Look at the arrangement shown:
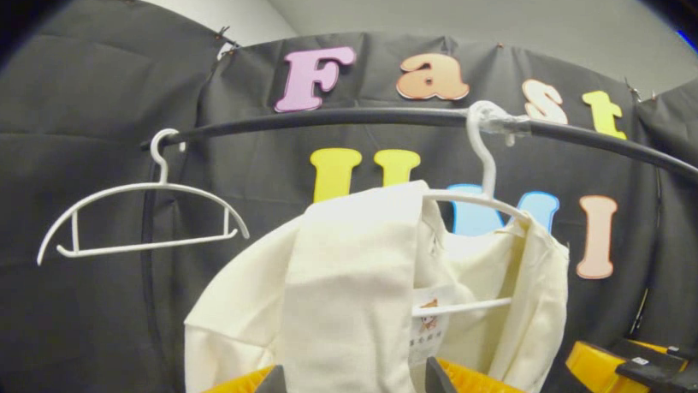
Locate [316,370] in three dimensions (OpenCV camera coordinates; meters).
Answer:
(-0.019, 0.111, 0.125)

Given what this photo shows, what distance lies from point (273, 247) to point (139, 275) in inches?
36.75

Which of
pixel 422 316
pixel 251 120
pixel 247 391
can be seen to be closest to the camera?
pixel 247 391

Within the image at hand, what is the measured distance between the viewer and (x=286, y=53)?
1.000 meters

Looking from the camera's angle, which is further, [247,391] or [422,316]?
[422,316]

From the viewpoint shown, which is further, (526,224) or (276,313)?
(526,224)

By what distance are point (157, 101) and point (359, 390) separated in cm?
114.4

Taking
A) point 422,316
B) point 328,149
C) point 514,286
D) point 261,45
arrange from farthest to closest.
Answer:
point 261,45
point 328,149
point 514,286
point 422,316

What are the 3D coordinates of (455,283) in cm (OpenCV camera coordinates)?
(9.5, 8.5, 21.7)

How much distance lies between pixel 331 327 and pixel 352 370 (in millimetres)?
34

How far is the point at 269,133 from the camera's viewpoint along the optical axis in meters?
0.923

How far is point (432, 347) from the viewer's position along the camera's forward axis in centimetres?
20.5

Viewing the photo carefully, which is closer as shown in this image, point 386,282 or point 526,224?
point 386,282

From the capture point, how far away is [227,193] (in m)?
0.894

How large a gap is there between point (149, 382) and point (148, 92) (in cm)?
124.6

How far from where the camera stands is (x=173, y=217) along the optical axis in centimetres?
86.9

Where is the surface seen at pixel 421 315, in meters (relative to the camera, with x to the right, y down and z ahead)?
(0.057, 0.104, 0.188)

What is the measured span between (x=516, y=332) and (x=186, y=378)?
305 mm

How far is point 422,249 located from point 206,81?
1.234 meters

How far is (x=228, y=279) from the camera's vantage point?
131 mm

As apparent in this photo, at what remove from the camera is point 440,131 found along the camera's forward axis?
2.568ft

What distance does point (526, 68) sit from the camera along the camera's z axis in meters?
0.720

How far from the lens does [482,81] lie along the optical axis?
2.519ft
